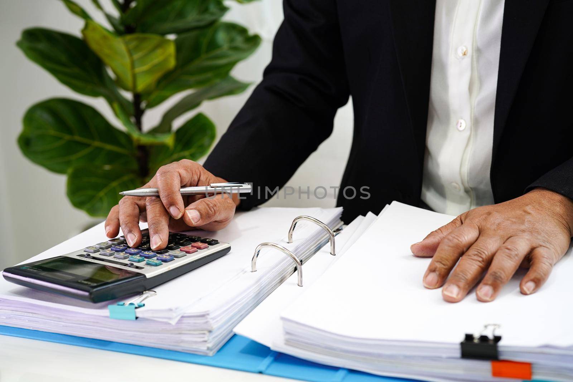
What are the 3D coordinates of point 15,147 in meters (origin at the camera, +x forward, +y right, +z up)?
(2.05, -1.16, 0.19)

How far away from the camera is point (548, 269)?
0.50m

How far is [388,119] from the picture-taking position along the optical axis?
2.98ft

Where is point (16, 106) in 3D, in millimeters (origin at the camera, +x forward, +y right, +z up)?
(2004, -1132, 353)

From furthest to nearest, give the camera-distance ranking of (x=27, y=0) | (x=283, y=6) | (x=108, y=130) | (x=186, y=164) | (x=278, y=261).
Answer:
(x=27, y=0), (x=108, y=130), (x=283, y=6), (x=186, y=164), (x=278, y=261)

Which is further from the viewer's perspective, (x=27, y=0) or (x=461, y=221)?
(x=27, y=0)

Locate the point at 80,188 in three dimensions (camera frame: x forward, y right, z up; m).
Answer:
(1.47, -0.63, 0.01)

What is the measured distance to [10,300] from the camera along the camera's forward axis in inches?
20.9

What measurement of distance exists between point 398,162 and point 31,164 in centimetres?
176

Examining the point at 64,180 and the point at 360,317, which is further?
the point at 64,180

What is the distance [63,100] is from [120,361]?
3.97 feet

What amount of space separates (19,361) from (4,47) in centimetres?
184

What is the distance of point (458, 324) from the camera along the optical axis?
1.39 ft

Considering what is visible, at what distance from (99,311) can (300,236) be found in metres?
0.31

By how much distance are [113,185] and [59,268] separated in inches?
41.1

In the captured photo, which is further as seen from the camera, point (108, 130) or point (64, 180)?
point (64, 180)

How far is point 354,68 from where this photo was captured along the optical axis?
0.97 metres

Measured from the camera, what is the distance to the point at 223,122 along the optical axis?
181cm

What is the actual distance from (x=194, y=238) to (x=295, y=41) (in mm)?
563

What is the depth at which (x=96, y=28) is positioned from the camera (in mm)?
1267

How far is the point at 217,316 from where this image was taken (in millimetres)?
477

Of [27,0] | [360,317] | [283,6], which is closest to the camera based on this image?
[360,317]

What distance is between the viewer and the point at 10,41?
1917 mm
